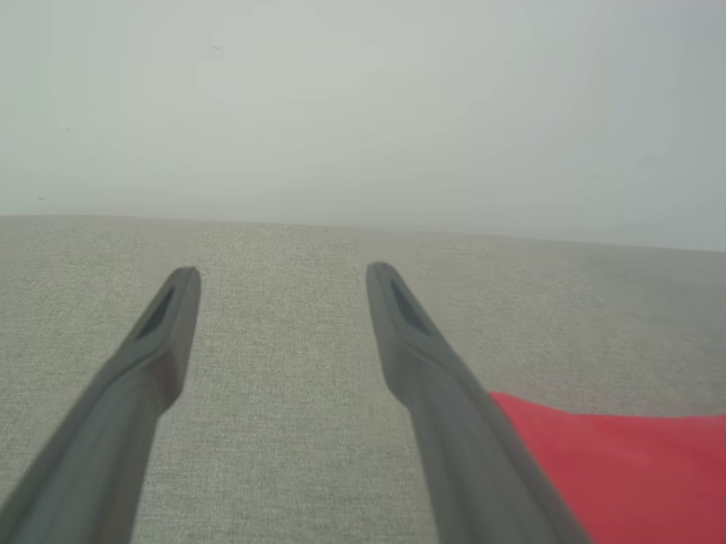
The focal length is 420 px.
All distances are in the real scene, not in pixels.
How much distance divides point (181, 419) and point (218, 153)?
17.63 inches

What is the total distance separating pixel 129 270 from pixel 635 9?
2.266 ft

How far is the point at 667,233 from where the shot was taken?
77.4 cm

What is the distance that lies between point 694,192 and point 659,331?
490mm

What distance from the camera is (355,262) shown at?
0.410 meters

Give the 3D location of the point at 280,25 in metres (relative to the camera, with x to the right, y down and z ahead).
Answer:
(-0.103, -0.314, 0.507)

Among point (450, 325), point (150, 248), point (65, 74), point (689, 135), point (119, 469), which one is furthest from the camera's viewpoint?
point (689, 135)

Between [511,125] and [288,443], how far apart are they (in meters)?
0.560

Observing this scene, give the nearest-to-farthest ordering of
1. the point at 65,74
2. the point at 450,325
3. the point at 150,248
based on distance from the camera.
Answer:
the point at 450,325 < the point at 150,248 < the point at 65,74

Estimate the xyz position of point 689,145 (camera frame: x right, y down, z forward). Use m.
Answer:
(0.494, -0.194, 0.687)

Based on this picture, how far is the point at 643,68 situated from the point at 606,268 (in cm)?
34.0

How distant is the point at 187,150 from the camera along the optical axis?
22.69 inches

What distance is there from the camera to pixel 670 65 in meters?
0.615

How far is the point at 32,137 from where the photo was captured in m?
0.532

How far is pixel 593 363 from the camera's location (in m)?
0.332

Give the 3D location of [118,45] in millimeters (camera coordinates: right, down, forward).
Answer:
(-313, -293, 487)

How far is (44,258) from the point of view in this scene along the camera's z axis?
0.343m

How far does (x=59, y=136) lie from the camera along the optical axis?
0.536 m

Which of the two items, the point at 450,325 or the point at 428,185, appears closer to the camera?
the point at 450,325

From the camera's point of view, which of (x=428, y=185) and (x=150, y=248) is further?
(x=428, y=185)

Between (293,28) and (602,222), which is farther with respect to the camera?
(602,222)

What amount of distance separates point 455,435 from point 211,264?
341 mm

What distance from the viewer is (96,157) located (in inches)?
22.14
